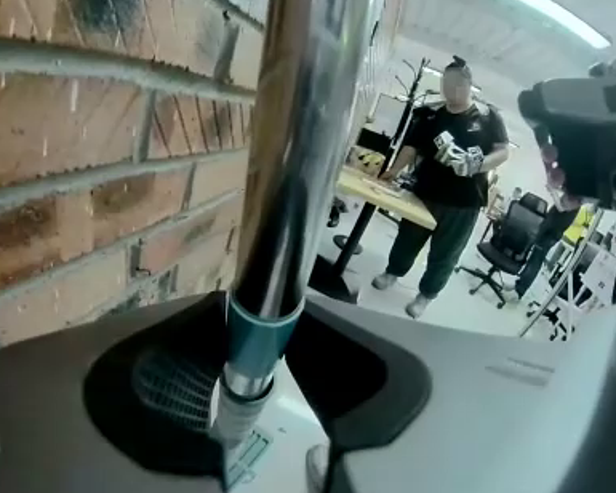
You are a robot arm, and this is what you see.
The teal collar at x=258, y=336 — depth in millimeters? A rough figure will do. 89 mm.
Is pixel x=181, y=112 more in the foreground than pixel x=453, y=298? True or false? True
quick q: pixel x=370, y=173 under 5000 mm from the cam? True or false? True
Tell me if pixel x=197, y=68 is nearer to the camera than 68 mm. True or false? False
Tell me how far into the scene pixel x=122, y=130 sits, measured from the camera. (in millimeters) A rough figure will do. It's about 99 mm away.
